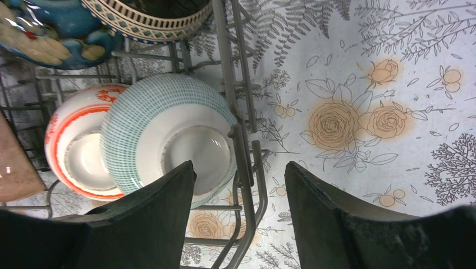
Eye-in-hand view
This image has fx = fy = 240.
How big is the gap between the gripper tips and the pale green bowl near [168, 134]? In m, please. approx 0.049 metres
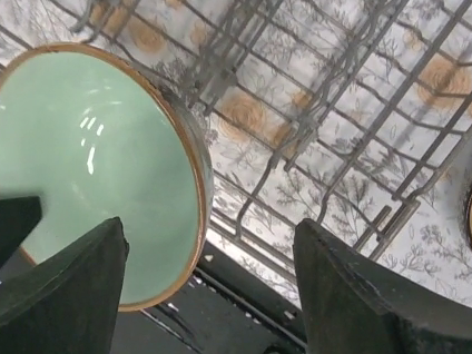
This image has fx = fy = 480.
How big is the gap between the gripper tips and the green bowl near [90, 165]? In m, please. approx 0.113 metres
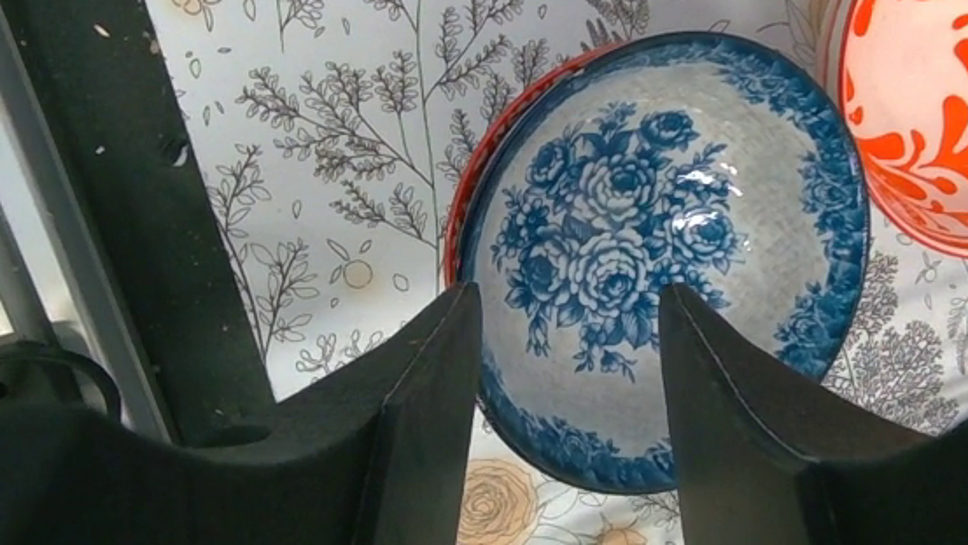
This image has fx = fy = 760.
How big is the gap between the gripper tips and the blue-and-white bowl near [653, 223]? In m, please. approx 0.088 metres
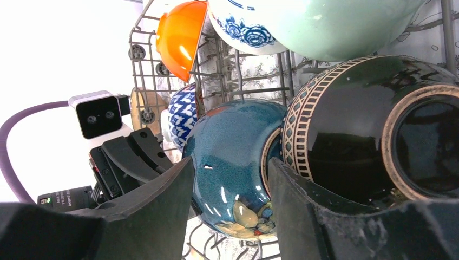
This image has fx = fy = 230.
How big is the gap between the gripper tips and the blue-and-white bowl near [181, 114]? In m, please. approx 0.168 metres
